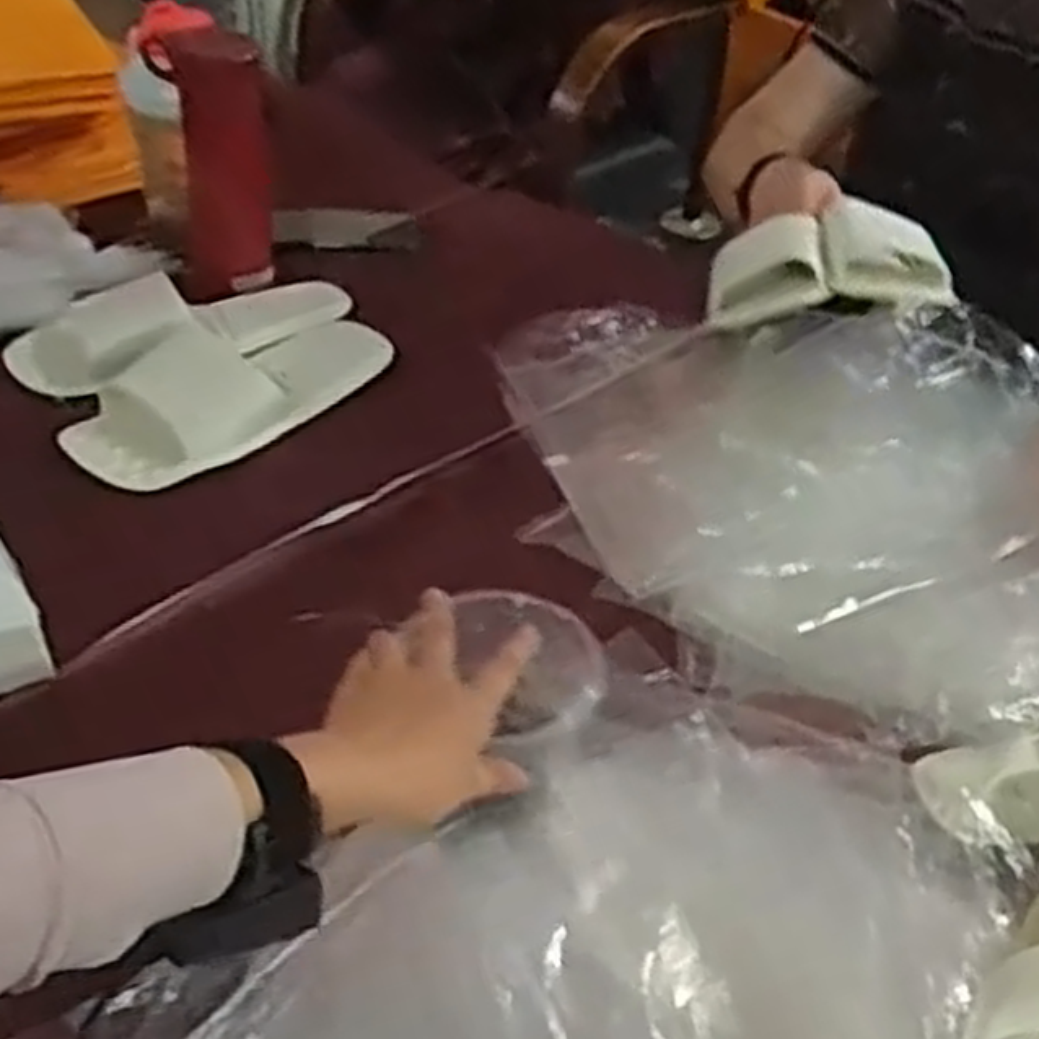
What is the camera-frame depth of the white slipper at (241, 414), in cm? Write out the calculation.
Edge pixels: (91, 475), (359, 322)
Real size parallel to the image plane ≈ 23.9 cm
Size in pixels = √((359 − 91)² + (475 − 322)²) = 309 px
Focal length ≈ 1280 px
Depth = focal length × real size / size in pixels = 1280 × 23.9 / 309 = 99.0 cm
